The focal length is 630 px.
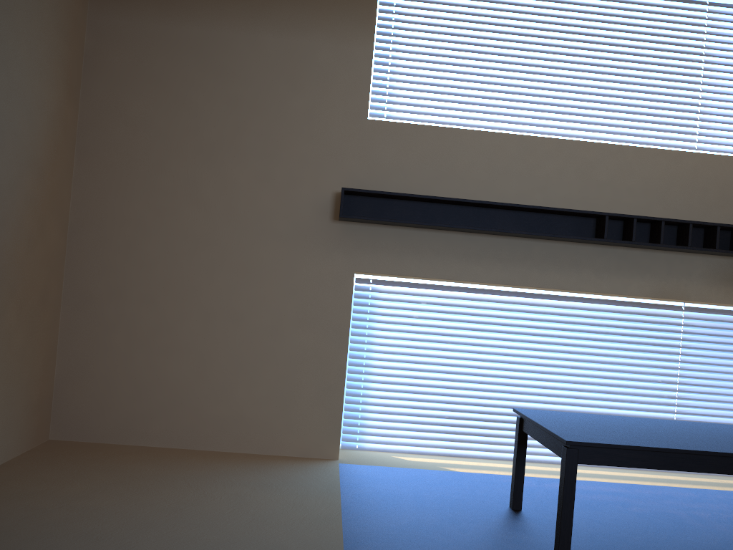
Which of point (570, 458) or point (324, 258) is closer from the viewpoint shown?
point (570, 458)

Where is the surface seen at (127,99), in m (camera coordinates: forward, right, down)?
(4.62, -1.74, -1.40)

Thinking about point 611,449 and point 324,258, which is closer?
point 611,449

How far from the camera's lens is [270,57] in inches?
184

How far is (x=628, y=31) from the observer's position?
17.0 feet

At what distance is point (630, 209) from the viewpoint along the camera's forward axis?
190 inches

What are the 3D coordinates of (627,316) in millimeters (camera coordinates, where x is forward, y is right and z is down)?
(5203, 2139, 206)

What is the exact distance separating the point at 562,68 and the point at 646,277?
182 cm

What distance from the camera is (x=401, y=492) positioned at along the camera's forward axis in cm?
402

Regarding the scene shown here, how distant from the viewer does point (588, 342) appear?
5.19 meters

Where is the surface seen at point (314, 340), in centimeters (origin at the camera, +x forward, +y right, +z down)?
(469, -38, 36)

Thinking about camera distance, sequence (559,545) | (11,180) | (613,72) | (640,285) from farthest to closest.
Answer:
(613,72) > (640,285) > (11,180) > (559,545)

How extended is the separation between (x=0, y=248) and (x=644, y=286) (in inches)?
173

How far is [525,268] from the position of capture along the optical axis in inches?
188

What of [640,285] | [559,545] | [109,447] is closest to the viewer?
[559,545]

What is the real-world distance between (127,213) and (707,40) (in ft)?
15.9

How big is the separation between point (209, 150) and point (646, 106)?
3.52 m

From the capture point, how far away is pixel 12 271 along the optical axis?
3.84 meters

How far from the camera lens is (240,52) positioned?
4.67 m

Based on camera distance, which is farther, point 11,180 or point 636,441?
point 11,180

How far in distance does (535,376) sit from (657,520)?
4.93 ft

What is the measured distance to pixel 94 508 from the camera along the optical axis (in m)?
3.29

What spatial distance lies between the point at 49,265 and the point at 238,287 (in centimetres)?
128
